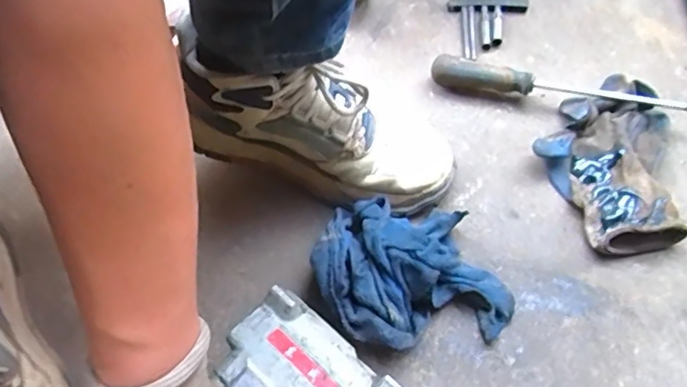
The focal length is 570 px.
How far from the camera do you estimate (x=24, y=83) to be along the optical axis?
0.719 ft

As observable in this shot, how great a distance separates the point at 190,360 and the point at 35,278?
0.985 ft

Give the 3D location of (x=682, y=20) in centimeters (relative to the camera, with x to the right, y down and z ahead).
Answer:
(37.0, -18.9, 62.0)

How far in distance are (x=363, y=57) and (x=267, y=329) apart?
1.149ft

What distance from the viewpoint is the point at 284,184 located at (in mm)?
550

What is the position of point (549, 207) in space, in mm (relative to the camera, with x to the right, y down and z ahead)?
(189, 13, 523)

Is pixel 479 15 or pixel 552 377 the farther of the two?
pixel 479 15

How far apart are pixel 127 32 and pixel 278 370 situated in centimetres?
25.8

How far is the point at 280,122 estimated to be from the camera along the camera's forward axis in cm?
47.3

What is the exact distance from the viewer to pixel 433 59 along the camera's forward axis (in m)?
0.64

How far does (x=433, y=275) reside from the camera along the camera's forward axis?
441 millimetres

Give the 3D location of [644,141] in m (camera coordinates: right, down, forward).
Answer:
(0.284, -0.049, 0.536)

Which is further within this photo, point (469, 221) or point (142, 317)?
point (469, 221)

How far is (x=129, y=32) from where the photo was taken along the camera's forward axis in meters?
0.21

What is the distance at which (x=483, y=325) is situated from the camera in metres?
0.46

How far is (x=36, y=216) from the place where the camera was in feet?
1.91

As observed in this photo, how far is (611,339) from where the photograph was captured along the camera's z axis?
0.46 metres

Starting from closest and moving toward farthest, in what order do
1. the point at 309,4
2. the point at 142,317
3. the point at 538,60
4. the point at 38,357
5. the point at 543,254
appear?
1. the point at 142,317
2. the point at 309,4
3. the point at 38,357
4. the point at 543,254
5. the point at 538,60

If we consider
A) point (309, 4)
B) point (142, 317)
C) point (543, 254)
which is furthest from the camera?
point (543, 254)

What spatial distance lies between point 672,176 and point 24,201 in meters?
0.64

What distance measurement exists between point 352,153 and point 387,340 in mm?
161

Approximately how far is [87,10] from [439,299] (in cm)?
35.9

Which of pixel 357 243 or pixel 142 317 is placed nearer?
pixel 142 317
